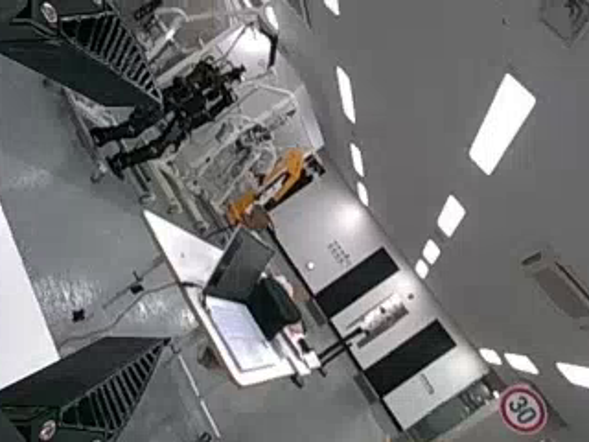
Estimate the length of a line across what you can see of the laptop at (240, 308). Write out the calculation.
True span ≈ 39.0 cm
Edges: (237, 231), (244, 371)
Apparent span = √((244 − 237)² + (371 − 231)²) = 140 px
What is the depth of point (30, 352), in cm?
41.5
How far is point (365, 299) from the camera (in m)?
8.862
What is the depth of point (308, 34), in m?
5.765
